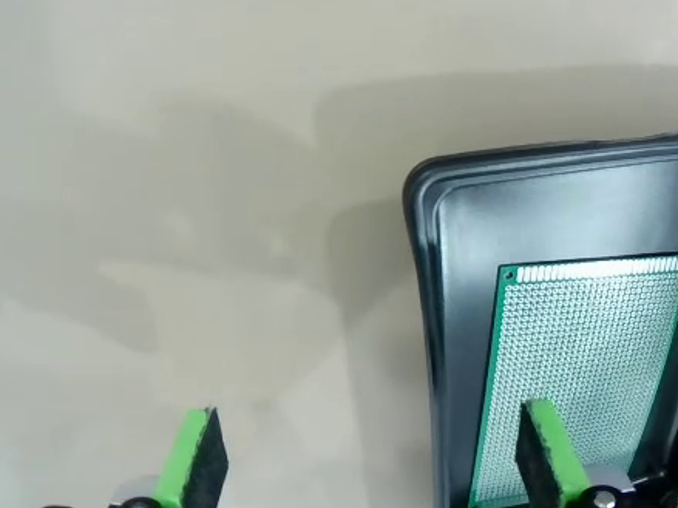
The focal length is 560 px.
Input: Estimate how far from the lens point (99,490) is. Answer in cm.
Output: That's 20.7 cm.
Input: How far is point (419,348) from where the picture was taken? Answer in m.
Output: That's 0.189 m.
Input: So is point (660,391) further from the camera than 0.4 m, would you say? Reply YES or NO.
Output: NO
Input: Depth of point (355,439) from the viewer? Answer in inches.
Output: The depth is 8.0 in.
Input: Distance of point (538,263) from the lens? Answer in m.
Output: It's about 0.179 m away.
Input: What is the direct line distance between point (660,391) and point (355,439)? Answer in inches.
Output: Best guess: 5.2 in.
